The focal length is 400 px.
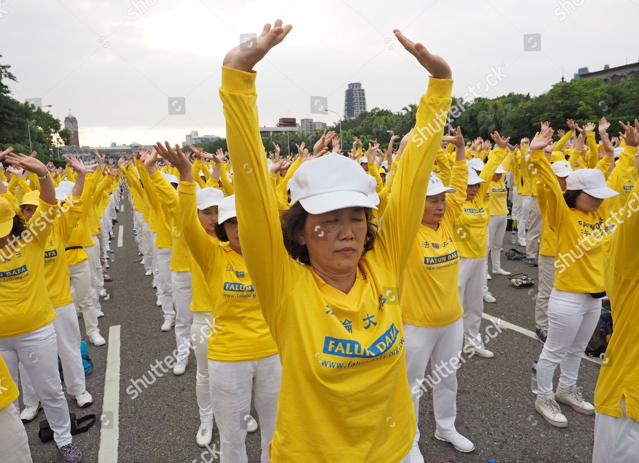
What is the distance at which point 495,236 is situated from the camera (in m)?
8.65

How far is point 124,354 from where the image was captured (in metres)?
5.94

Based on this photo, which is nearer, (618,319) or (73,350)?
(618,319)

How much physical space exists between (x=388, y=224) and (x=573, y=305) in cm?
296

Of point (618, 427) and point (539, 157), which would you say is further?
point (539, 157)

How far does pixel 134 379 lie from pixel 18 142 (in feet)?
130

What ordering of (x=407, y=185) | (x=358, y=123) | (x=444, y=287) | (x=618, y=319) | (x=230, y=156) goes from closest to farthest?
1. (x=230, y=156)
2. (x=407, y=185)
3. (x=618, y=319)
4. (x=444, y=287)
5. (x=358, y=123)

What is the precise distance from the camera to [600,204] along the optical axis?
4055 mm

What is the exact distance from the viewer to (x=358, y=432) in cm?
162

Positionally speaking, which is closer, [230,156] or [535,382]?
[230,156]

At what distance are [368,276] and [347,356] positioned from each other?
40 centimetres

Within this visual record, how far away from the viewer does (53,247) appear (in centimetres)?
432

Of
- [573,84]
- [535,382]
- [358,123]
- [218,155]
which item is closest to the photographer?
[535,382]

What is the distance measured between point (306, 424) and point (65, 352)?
13.0 ft

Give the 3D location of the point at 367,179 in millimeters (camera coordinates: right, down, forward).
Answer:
(207, -223, 1724)

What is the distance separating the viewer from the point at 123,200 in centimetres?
4128

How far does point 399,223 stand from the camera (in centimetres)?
194

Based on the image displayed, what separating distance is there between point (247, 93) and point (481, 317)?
5.29 metres

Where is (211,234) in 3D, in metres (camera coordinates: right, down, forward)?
(-1.10, 0.03, 4.09)

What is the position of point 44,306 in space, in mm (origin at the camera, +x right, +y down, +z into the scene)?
(-2454, 672, 3602)

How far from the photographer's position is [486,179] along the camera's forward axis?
5906 millimetres

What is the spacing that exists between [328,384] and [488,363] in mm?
4210

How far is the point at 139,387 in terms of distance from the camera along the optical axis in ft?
16.3
